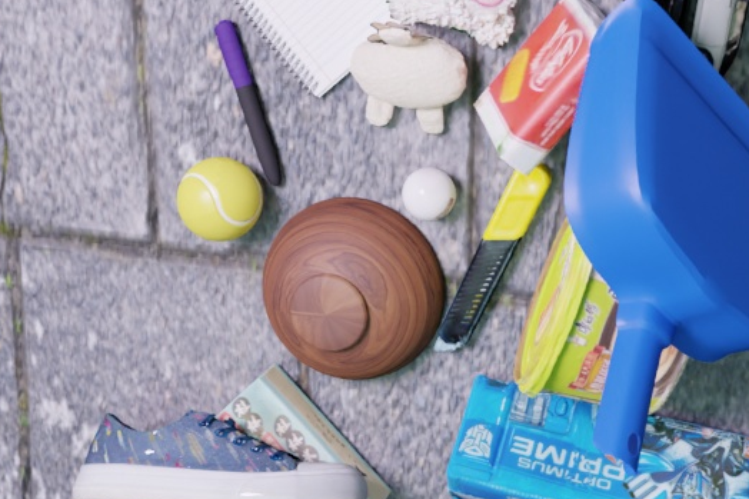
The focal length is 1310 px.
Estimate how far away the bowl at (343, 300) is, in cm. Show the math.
Edge pixels: (262, 288), (446, 288)
Actual size ≈ 14.1 cm
Size in pixels = 446 − 262 = 184 px
Depth = focal length × actual size / size in pixels = 1310 × 14.1 / 184 = 100.4 cm
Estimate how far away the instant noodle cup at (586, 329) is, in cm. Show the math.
Edge pixels: (572, 231), (517, 384)
Actual size ≈ 11.3 cm
Size in pixels = √((572 − 517)² + (384 − 231)²) = 163 px
Depth = focal length × actual size / size in pixels = 1310 × 11.3 / 163 = 90.8 cm
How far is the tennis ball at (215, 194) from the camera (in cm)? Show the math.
Edge pixels: (175, 198), (264, 198)
Actual size ≈ 6.9 cm
Size in pixels = 264 − 175 = 89 px
Depth = focal length × actual size / size in pixels = 1310 × 6.9 / 89 = 101.6 cm
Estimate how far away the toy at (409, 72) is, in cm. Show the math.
Edge pixels: (350, 71), (468, 71)
Actual size ≈ 8.6 cm
Size in pixels = 468 − 350 = 118 px
Depth = focal length × actual size / size in pixels = 1310 × 8.6 / 118 = 95.5 cm
